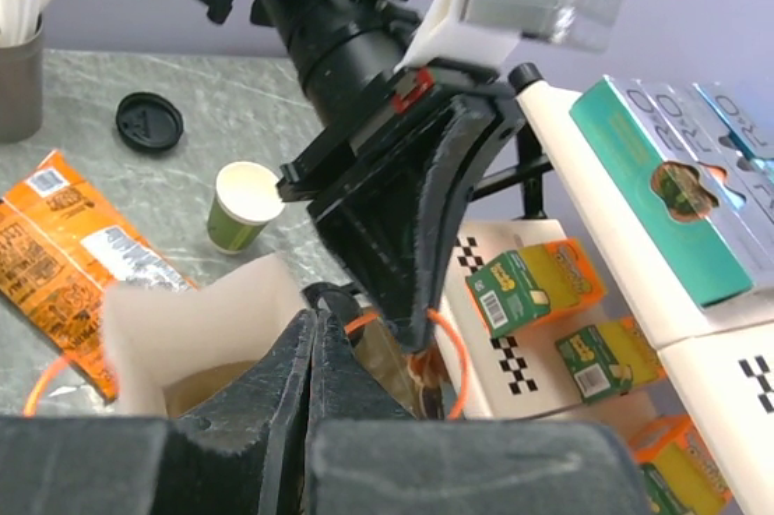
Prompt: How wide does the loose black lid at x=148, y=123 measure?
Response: 3.6 in

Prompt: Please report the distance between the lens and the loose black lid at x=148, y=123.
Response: 30.8 in

